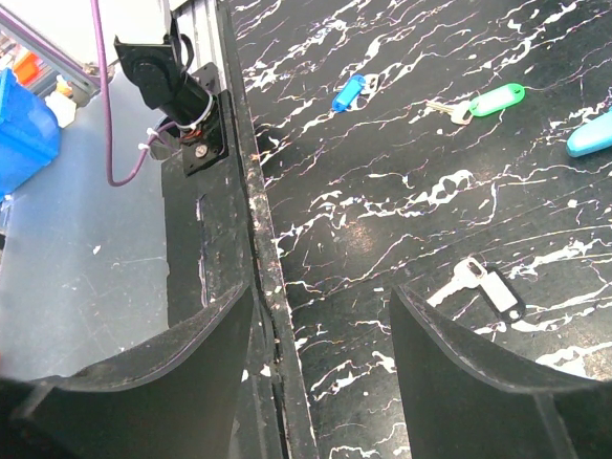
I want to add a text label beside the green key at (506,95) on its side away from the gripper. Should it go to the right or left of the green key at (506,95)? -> right
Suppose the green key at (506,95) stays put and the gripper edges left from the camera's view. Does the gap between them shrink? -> no
